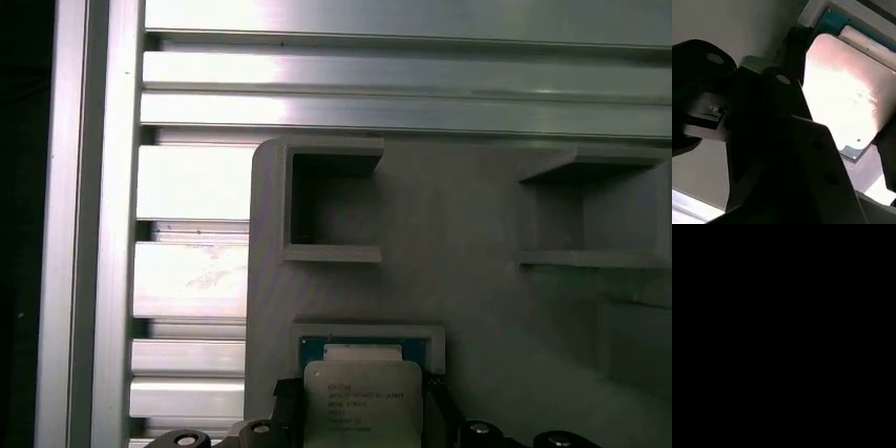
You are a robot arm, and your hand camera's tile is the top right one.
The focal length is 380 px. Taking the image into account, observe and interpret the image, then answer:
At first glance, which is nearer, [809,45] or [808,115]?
[808,115]

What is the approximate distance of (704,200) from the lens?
0.22 metres

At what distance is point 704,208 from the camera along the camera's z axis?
0.22m

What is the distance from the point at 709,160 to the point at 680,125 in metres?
0.09

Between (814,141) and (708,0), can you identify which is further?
(708,0)

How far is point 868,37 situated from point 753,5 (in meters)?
0.05

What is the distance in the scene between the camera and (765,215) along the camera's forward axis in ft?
0.24

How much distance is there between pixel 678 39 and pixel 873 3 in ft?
0.26

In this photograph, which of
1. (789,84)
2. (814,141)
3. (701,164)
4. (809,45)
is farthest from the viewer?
(701,164)

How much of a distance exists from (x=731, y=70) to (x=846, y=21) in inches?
1.93

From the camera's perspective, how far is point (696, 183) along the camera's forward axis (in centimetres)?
20.3

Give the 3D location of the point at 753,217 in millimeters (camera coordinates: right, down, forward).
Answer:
(-6, 20, 73)

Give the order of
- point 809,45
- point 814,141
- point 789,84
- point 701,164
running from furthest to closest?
point 701,164
point 809,45
point 789,84
point 814,141

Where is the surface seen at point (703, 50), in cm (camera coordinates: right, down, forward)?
(-2.2, -1.7, 10.8)

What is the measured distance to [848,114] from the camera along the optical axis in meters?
0.15

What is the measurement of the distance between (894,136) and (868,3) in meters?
0.05

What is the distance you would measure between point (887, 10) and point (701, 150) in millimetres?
109

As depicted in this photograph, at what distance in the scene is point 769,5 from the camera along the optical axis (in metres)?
0.15

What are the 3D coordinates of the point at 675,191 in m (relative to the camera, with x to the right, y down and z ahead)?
(-0.060, 0.044, 0.216)

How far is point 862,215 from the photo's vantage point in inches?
2.86

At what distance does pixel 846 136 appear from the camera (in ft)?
0.50

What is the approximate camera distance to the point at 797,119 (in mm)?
92

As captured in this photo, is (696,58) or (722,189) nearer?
(696,58)
